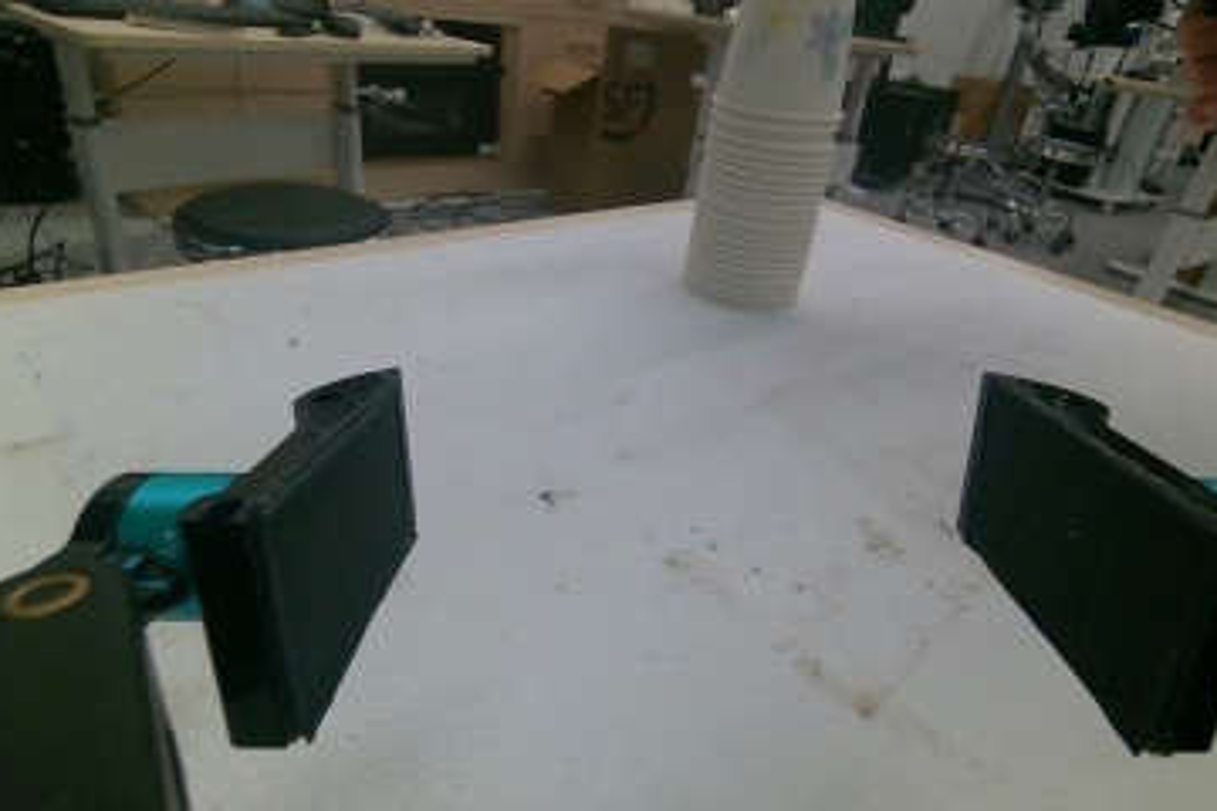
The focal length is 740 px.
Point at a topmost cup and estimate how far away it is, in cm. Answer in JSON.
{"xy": [789, 55], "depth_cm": 36.9}
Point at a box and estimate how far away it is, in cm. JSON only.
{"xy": [623, 103], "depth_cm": 262.9}
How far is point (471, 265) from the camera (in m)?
0.441
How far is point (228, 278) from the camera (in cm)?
38.3
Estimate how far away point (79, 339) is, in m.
0.310
